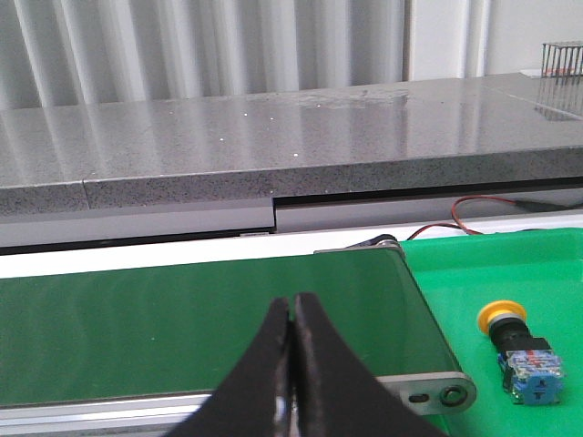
[request] camera to pixel (161, 86) distance pls
[reply] approx. 42.0 inches
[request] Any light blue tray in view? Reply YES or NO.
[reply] NO
[request] How far from the camera would you say pixel (565, 72) is?
[reply] approx. 40.2 inches
